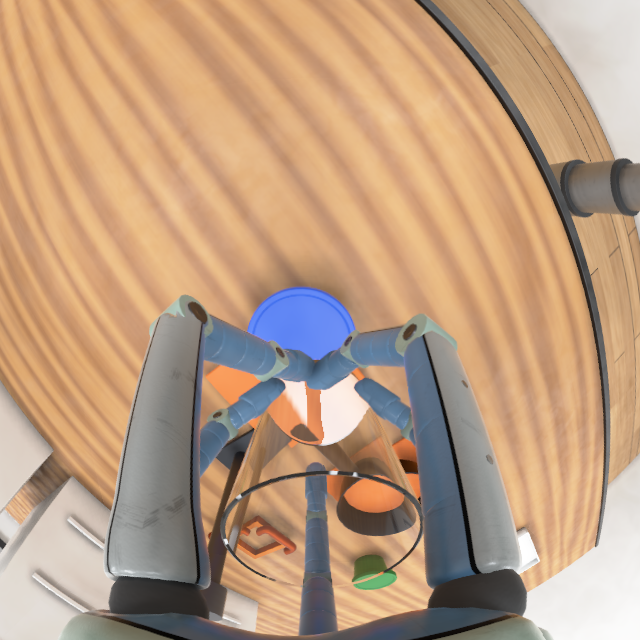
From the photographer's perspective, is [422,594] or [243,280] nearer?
[243,280]

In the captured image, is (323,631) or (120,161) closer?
(323,631)

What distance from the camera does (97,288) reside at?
309mm

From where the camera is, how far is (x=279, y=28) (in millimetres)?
228

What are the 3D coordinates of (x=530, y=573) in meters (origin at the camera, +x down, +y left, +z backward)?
(0.842, -0.699, -0.601)

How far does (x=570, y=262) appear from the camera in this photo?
311 mm

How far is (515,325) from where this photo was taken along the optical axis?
335 millimetres

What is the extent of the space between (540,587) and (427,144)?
11.756ft

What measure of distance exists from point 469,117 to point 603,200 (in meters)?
0.443

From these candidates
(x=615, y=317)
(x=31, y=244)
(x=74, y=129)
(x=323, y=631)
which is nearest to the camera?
(x=323, y=631)

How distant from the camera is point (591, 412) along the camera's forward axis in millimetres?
390

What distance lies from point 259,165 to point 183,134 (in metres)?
0.095

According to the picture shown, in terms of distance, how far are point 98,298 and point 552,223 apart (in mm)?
573

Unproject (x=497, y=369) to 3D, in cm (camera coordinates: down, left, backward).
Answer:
(6.4, -23.1, -35.2)

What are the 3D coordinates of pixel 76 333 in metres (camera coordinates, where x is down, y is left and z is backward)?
(0.018, 0.329, -0.325)

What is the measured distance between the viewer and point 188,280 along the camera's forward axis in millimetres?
311

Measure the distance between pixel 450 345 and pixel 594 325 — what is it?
1.489ft

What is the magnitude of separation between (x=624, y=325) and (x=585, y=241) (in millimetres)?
765

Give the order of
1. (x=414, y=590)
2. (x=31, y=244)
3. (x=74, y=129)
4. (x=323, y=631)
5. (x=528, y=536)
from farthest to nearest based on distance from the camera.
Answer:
(x=414, y=590) → (x=528, y=536) → (x=31, y=244) → (x=74, y=129) → (x=323, y=631)

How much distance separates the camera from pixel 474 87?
250 mm

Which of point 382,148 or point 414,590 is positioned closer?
point 382,148

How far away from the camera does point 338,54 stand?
24.1cm

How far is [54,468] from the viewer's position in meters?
0.408
